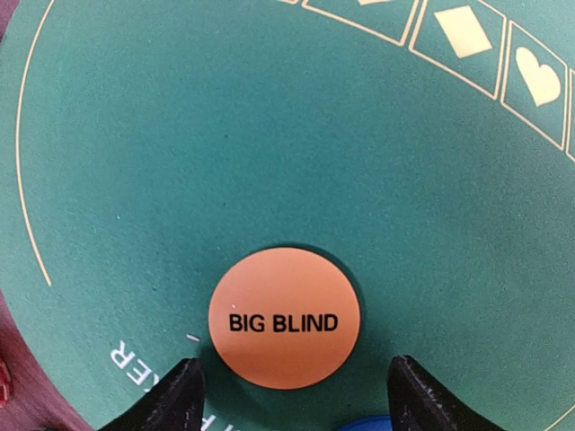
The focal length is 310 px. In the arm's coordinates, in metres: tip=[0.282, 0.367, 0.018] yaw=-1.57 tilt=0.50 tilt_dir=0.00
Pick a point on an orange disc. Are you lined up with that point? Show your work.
Orange disc: at (286, 318)
Going straight down, the gripper lands at: (296, 376)
Error right in the image ≈ -0.003 m
Error up in the image ≈ 0.021 m
Image right, in the arm's axes = (cos(yaw), sin(yaw)) = (cos(-1.57), sin(-1.57)) = (0.001, -1.000)
Image up, in the arm's axes = (-sin(yaw), cos(yaw)) = (1.000, 0.001)
Move = error right × image right + error up × image up = -0.003 × (0.001, -1.000) + 0.021 × (1.000, 0.001) = (0.021, 0.003) m
Goal = tip + move = (0.282, 0.367) + (0.021, 0.003) = (0.303, 0.370) m
Length of the move = √(0.021² + 0.003²) = 0.021 m
Lined up (within 0.02 m)? 0.021 ≥ 0.02, so no
